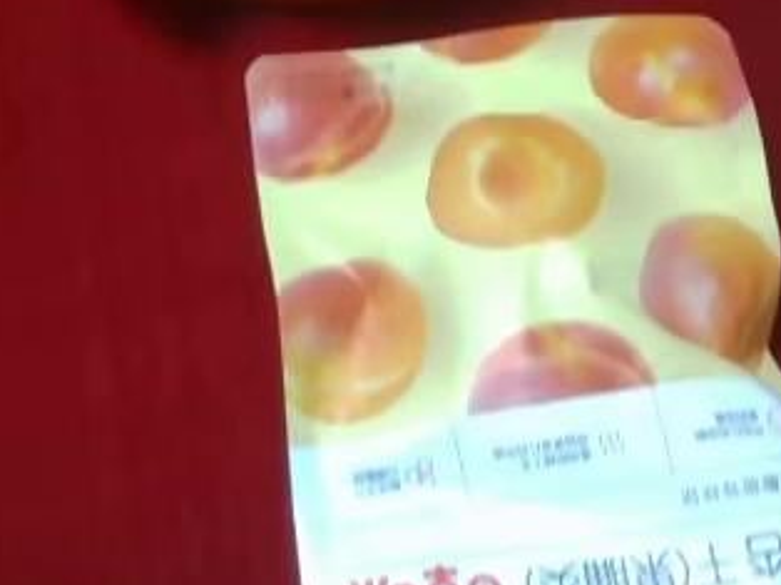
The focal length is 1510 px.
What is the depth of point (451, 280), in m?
0.388
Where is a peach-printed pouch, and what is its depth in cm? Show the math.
Position in the image: (545, 337)
Opposite edges: (286, 427), (778, 372)
Span in the image = √((778 − 286)² + (427 − 372)²) = 495 px
True span ≈ 12.3 cm
Depth = focal length × true span ÷ span in the image = 1510 × 12.3 ÷ 495 = 37.5 cm
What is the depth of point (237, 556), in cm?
36.8
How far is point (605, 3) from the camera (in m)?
0.444
